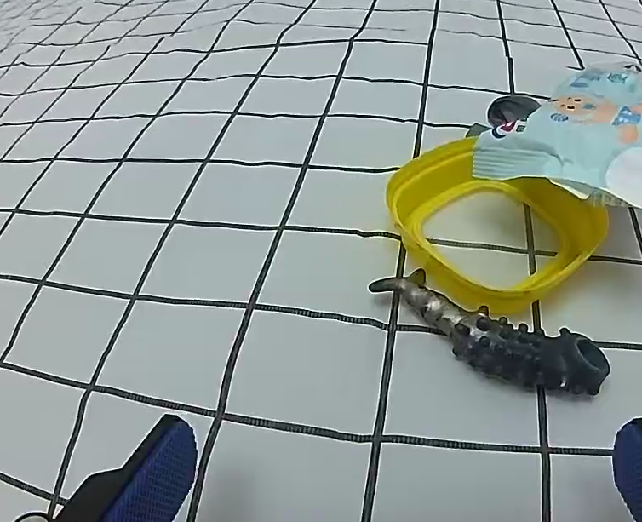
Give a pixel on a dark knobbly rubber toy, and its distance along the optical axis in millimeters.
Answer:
[500,344], 141 millimeters

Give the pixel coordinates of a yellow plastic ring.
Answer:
(491,233)

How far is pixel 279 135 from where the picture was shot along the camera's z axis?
0.241 meters

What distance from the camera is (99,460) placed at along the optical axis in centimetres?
14.0

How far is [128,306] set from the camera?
179 millimetres

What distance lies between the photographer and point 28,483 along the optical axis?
0.135 m

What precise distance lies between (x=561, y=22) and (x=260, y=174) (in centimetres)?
26.5

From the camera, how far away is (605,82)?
0.166 meters

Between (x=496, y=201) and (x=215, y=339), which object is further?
(x=496, y=201)

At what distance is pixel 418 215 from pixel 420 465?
95 millimetres

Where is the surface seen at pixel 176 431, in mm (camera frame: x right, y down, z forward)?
(-32, 36, 106)

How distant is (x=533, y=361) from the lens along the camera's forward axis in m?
0.136

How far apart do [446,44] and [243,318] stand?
22.4cm

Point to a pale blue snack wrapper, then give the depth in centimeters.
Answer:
(585, 131), 14.5 centimeters

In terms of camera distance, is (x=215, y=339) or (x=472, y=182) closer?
(x=215, y=339)

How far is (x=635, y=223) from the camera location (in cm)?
18.4

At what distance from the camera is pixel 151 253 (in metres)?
0.196

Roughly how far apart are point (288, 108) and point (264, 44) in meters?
0.087

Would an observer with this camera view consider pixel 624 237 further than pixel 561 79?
No

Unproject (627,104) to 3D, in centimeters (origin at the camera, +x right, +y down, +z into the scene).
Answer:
(10.3, -5.5, 15.1)
